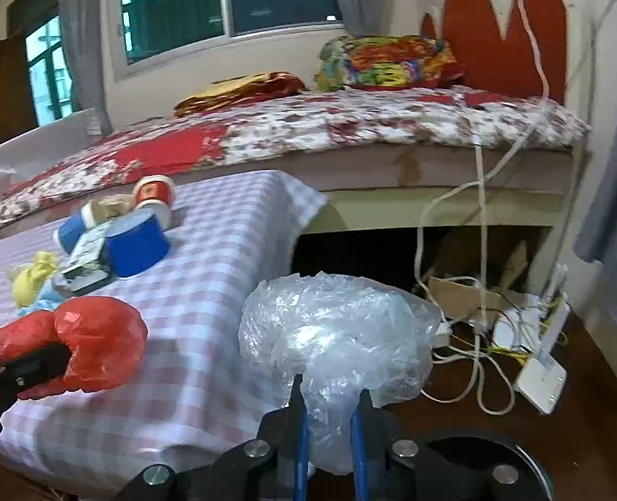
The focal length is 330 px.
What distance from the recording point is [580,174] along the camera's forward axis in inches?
23.37

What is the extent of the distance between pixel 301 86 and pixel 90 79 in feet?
5.72

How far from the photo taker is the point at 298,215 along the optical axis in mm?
600

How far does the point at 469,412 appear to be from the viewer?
1.842ft

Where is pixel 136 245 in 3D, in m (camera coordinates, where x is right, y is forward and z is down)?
(-0.190, 0.328, -0.012)

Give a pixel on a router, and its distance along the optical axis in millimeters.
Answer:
(539, 375), 553 millimeters

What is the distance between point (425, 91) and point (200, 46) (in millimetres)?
1613

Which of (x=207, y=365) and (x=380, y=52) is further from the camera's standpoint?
(x=380, y=52)

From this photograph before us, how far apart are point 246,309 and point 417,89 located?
1264 mm

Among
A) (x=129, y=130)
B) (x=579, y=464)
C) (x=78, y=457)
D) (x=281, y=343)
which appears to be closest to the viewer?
(x=281, y=343)

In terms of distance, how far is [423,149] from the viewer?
601 mm

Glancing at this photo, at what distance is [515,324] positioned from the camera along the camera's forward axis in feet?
2.31

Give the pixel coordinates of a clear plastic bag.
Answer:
(333, 337)

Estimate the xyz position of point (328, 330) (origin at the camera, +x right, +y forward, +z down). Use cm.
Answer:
(0.7, 11.1, 2.7)

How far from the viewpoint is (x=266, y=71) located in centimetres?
195.5

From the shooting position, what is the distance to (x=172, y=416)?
0.575 feet

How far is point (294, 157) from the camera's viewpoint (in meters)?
0.62

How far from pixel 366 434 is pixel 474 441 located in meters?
0.35

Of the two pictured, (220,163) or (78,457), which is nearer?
(78,457)
